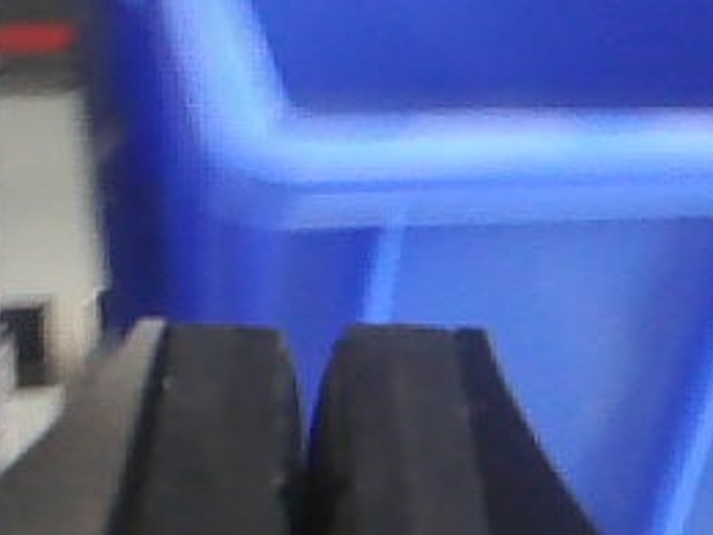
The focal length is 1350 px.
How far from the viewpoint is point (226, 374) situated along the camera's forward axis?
0.359 feet

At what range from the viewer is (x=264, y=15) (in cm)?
66.7

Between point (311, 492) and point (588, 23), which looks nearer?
point (311, 492)

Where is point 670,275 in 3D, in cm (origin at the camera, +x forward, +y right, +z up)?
(35.8, 8.1, -0.2)

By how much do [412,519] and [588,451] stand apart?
0.32 metres

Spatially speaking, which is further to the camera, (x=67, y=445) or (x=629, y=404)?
(x=629, y=404)

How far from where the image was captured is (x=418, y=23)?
68.6 centimetres

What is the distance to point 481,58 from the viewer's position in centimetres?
71.1

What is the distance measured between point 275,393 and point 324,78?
23.36 inches

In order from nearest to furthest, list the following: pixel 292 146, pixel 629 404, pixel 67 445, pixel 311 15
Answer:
1. pixel 67 445
2. pixel 292 146
3. pixel 629 404
4. pixel 311 15

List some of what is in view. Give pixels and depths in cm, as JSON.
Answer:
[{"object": "crate", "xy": [643, 78], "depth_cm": 74.6}]

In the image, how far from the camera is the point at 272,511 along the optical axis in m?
0.09

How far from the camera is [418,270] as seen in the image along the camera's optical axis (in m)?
0.33

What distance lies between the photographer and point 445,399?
0.347 ft

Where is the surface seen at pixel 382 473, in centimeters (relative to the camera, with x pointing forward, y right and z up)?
(9.6, 0.2, -1.4)

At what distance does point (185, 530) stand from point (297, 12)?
1.948ft

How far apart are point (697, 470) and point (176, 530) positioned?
340 mm

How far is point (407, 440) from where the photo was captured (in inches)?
3.93
